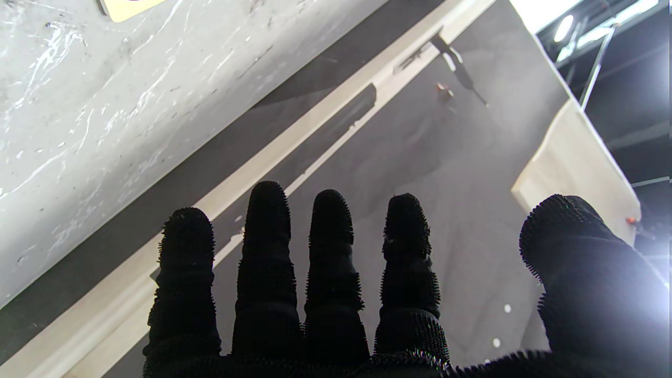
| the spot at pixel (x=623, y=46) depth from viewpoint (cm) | 291 |
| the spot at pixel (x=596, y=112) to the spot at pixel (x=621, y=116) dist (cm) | 21 |
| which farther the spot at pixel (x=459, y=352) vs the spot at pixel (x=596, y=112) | spot at pixel (x=596, y=112) |
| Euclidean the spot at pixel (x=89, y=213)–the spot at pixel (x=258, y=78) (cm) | 30 |
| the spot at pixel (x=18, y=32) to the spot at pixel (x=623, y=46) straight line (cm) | 446 |
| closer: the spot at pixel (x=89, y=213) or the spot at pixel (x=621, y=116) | spot at pixel (x=89, y=213) |
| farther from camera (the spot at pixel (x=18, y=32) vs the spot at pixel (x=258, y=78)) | spot at pixel (x=258, y=78) |
